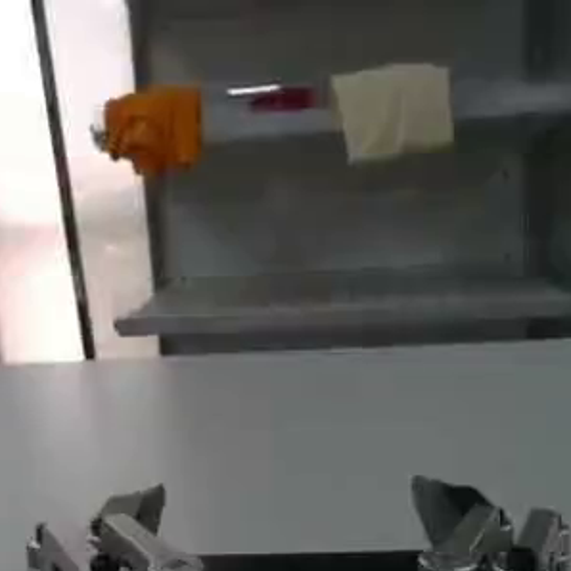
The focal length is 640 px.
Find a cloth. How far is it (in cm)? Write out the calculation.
Location: (395, 112)
Endpoints: (342, 120), (449, 100)
Span in the image = sqrt((449 - 342)**2 + (120 - 100)**2) = 109 px
Real span ~ 18.7 cm
Depth = focal length * real span / span in the image = 640 * 18.7 / 109 = 109.8 cm
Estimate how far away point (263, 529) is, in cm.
34.9
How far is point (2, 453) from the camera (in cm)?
48.6
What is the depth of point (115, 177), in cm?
177.0
